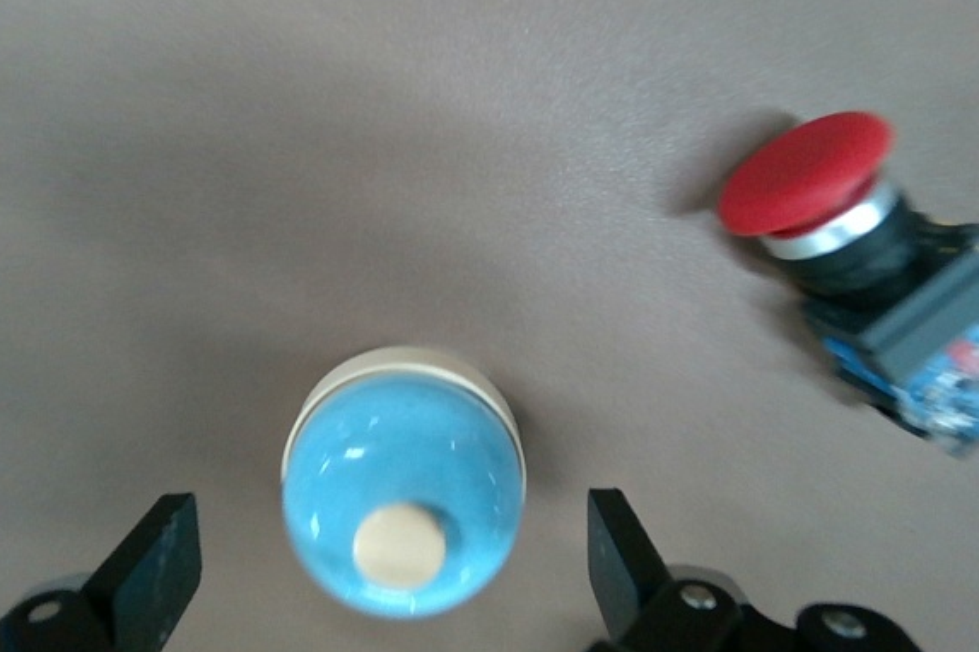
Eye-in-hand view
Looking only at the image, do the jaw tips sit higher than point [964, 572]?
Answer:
Yes.
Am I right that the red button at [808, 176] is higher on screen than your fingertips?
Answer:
Yes.
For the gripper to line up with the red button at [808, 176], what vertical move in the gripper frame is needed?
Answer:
In the tool frame, the up-or-down offset from the tool line to the red button at [808, 176] is 80 mm up.
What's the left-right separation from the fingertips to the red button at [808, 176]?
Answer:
To line the gripper up with the red button at [808, 176], it needs to move 91 mm right.
